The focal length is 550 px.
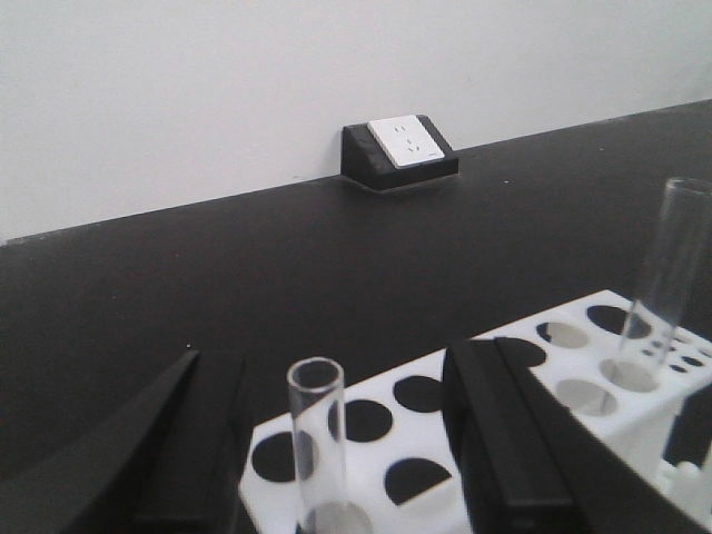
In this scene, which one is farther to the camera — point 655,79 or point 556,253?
point 655,79

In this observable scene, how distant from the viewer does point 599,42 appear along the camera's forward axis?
3.306 ft

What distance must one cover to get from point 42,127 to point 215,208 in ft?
0.641

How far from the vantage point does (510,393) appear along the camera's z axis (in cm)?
9.3

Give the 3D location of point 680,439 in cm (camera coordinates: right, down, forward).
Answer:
(20.0, 11.8, 33.0)

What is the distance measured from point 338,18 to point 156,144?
0.903 feet

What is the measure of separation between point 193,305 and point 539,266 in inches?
12.74

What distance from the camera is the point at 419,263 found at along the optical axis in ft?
1.760

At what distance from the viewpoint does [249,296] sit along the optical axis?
474 mm

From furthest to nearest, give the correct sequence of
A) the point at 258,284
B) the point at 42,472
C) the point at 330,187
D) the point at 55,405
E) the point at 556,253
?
the point at 330,187 > the point at 556,253 > the point at 258,284 > the point at 55,405 > the point at 42,472

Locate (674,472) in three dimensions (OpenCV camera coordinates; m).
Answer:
(0.164, 0.114, 0.275)

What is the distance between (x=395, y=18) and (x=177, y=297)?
0.485m

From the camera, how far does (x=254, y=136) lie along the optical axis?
2.245ft

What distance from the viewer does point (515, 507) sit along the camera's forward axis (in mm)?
70

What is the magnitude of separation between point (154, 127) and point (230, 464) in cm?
57.6

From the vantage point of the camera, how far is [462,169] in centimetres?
80.6

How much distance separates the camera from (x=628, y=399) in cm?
22.3

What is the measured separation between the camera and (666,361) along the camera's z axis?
250 mm

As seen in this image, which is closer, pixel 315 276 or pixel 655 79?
pixel 315 276

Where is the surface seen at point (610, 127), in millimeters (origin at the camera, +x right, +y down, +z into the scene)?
(500, -218, 1044)

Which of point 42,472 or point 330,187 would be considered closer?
point 42,472

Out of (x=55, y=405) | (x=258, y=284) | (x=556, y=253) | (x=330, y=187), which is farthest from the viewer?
(x=330, y=187)

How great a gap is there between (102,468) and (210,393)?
0.091 ft
